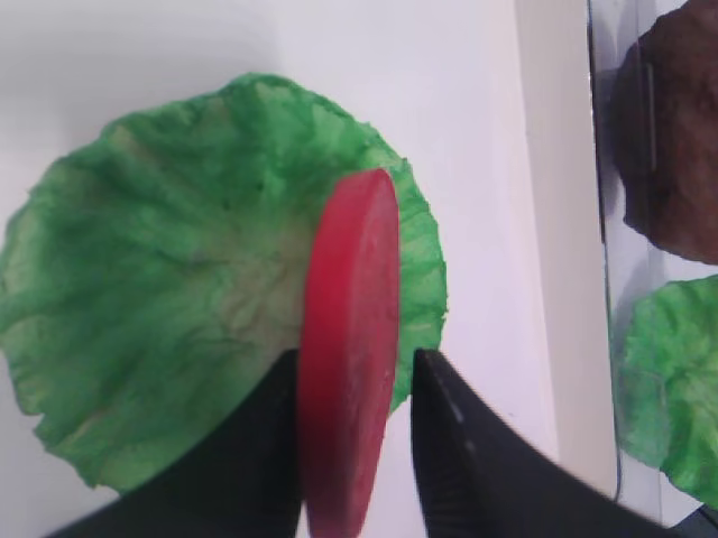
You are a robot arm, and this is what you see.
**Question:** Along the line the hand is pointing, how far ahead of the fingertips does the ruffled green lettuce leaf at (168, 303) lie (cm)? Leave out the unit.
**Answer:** 2.1

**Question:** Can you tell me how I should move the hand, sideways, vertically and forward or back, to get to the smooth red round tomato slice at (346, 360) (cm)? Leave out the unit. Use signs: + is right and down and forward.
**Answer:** -0.4, -2.1, -2.7

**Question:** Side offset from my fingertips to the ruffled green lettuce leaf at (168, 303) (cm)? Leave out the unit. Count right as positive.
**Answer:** -4.9

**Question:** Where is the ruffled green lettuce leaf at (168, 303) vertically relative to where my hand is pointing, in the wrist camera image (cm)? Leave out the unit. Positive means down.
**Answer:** -0.6

